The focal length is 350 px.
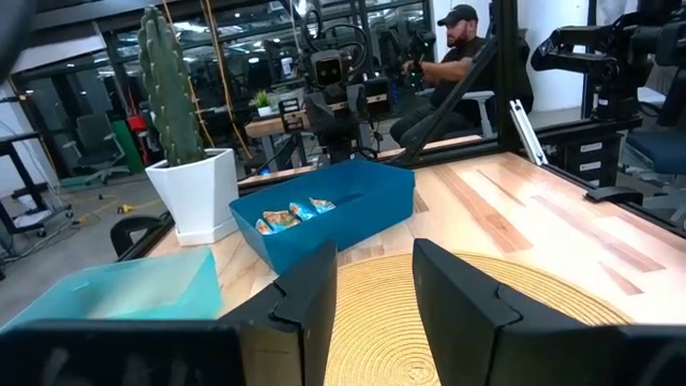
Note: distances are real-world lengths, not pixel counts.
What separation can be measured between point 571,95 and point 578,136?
3.367 metres

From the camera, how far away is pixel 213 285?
0.409 metres

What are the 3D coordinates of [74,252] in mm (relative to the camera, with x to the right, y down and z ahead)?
(-2184, 452, 2762)

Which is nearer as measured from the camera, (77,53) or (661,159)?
(661,159)

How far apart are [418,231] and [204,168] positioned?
35.3cm

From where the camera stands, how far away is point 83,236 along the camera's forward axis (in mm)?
3070

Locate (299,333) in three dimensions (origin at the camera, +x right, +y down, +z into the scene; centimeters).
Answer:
(-0.8, 2.3, 5.7)

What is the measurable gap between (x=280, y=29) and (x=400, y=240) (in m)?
3.919

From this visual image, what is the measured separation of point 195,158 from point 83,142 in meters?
4.465

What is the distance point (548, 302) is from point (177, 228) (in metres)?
0.557

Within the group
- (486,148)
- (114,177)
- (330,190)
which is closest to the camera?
(330,190)

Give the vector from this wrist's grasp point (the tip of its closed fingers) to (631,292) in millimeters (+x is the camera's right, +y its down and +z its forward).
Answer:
(259, 71, 214)

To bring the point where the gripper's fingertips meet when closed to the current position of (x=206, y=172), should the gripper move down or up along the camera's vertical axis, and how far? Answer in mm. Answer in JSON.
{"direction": "up", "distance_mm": 59}

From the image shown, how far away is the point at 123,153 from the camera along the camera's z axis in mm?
4147

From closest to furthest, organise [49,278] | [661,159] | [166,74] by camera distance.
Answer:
[166,74] < [661,159] < [49,278]

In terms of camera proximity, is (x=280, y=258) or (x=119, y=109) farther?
(x=119, y=109)

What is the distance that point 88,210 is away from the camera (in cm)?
357.4

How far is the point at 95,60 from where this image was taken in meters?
3.842

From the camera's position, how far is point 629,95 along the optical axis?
67.9cm

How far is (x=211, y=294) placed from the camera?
1.313ft

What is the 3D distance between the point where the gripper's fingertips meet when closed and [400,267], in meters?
0.330

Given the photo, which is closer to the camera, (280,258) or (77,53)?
(280,258)

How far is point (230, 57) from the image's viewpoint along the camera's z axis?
3.844 metres

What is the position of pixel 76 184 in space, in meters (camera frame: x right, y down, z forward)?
(-3.226, -0.136, 4.115)

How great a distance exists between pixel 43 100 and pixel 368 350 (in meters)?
5.039

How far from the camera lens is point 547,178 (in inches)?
23.39

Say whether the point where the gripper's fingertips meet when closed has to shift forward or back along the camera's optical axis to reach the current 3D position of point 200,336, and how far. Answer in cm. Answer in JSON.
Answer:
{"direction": "back", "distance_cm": 7.5}
